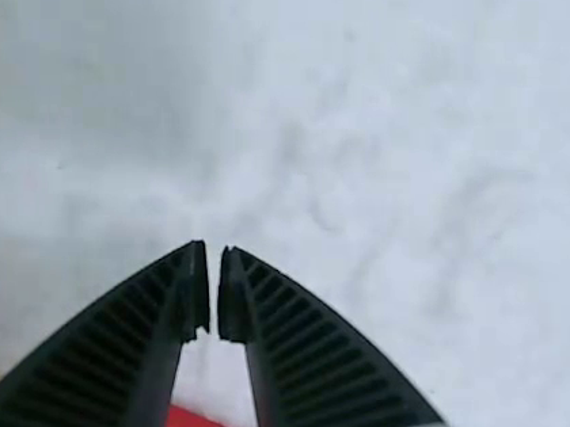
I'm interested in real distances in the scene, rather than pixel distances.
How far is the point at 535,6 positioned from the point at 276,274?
3.13 inches

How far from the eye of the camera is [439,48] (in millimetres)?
136

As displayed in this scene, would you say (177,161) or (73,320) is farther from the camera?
(177,161)

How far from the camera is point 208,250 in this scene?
0.152 meters

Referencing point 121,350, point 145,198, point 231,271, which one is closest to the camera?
point 121,350

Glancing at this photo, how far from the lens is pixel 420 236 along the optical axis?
15.2 cm

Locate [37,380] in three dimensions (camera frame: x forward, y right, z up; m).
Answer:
(0.092, -0.037, -0.025)

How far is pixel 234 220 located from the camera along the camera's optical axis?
14.9 centimetres

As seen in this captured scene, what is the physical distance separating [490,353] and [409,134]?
64 millimetres

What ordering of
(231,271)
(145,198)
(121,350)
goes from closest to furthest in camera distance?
1. (121,350)
2. (231,271)
3. (145,198)

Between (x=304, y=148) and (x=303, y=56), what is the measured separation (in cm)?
2.1

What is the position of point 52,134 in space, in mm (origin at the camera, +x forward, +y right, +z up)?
(140, -54, 18)

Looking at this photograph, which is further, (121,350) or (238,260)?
(238,260)

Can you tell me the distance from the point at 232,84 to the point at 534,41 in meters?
0.066

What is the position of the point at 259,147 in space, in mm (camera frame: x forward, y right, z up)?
(143, -6, 16)

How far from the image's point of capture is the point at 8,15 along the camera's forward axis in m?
0.130

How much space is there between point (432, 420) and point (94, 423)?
1.86 inches

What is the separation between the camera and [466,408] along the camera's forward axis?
171 mm

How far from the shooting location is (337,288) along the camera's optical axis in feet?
0.513

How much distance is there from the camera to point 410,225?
15.1 centimetres

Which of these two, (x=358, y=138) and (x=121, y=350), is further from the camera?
(x=358, y=138)

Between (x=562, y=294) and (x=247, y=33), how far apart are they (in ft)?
0.331

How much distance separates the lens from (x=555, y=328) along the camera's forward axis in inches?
6.38
